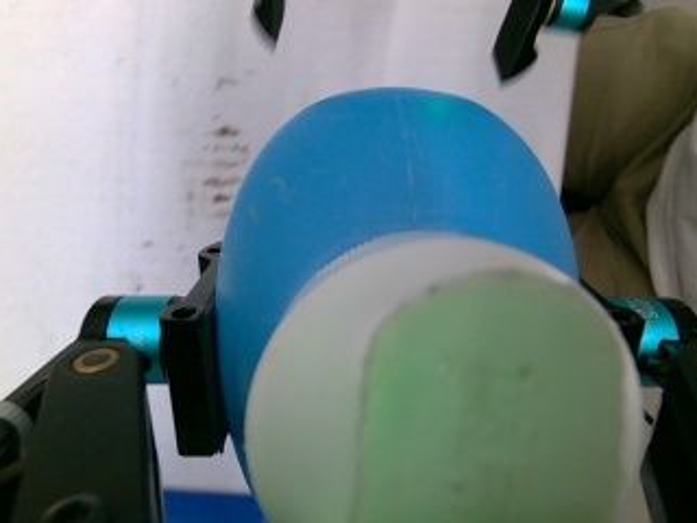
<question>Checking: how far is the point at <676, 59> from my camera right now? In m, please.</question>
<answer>0.440m.</answer>
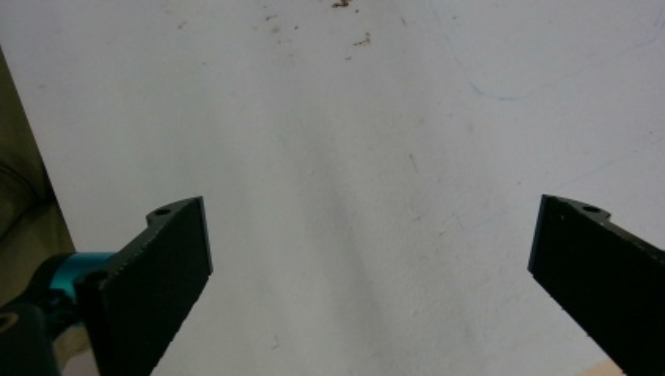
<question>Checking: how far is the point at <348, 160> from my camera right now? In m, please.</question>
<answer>0.244m.</answer>
